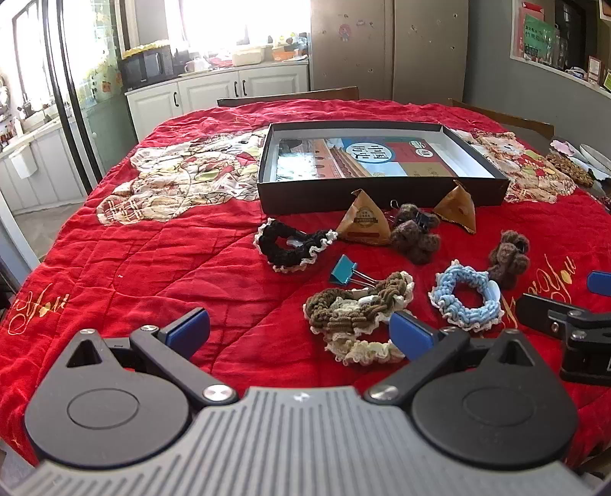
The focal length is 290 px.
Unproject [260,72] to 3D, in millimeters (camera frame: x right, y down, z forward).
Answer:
(-275, -1116, 1617)

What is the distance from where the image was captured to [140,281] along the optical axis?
0.810 feet

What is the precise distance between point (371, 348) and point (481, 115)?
81.3 centimetres

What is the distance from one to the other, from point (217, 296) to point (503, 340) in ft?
0.692

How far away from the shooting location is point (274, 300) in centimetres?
22.7

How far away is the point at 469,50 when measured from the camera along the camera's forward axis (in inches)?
47.32

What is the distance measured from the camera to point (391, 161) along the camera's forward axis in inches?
15.69

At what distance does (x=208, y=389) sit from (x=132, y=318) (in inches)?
7.85

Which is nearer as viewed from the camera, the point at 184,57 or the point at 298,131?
the point at 298,131

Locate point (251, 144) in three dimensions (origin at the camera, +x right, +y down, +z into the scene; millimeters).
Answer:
(-91, -175, 485)

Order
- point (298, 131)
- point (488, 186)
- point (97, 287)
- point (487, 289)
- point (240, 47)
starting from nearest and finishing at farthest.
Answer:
point (487, 289) < point (97, 287) < point (488, 186) < point (298, 131) < point (240, 47)

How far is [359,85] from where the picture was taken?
135.8 centimetres

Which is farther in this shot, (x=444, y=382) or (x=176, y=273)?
(x=176, y=273)

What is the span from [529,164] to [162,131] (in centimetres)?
83.4

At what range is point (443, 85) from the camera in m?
1.316

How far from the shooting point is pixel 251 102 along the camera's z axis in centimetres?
83.9

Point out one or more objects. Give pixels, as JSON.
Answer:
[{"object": "brown scrunchie", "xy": [355, 301]}]

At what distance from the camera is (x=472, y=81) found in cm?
126.8
